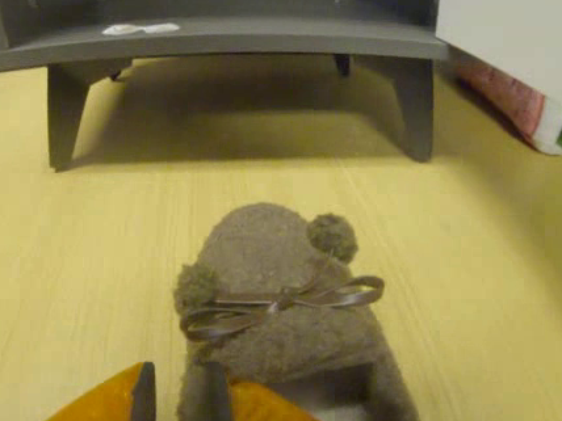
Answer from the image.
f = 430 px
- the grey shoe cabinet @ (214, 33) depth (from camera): 28 cm
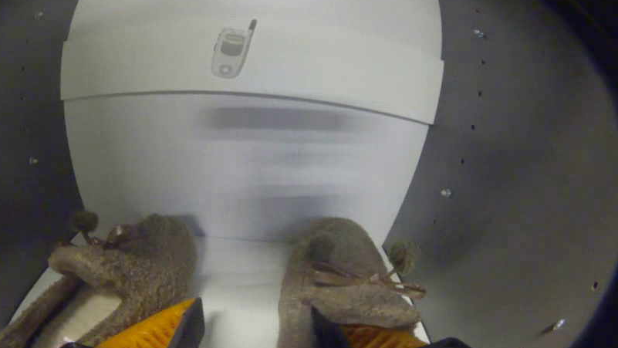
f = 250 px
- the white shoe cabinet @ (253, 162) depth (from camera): 20 cm
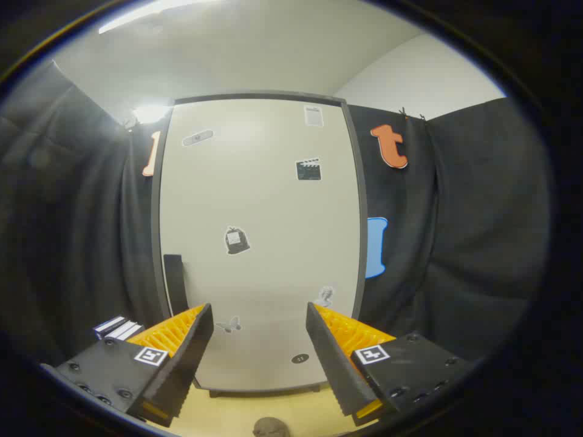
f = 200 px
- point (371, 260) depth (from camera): 83 cm
